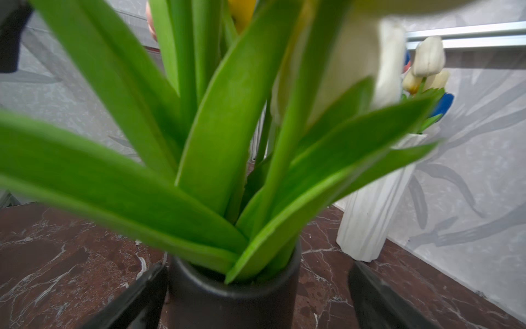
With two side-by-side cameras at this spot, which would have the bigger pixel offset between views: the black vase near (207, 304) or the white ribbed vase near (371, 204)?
The black vase.
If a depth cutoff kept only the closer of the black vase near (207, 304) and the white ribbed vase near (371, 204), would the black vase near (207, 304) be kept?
Yes.
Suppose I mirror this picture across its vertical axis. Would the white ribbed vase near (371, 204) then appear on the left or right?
Left.
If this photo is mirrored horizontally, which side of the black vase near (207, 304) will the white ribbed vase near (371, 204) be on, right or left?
Left.
